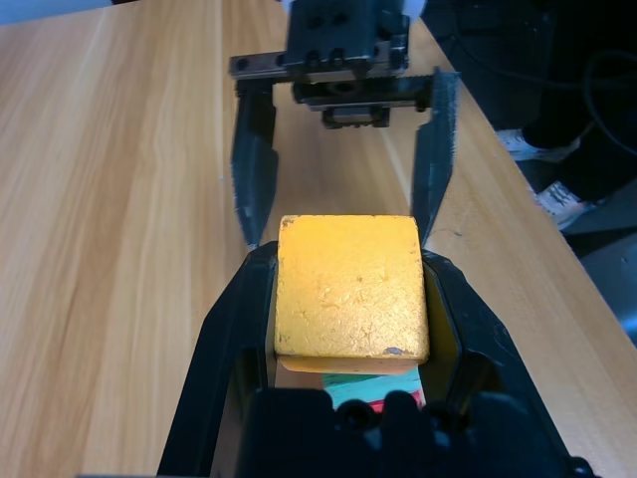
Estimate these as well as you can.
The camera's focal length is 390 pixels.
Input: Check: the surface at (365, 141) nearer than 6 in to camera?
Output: No
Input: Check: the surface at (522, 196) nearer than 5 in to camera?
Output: No
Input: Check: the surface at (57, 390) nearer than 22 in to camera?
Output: Yes
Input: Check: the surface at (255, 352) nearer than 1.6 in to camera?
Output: No
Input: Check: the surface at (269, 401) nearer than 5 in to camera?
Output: Yes
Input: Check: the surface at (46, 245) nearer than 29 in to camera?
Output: Yes
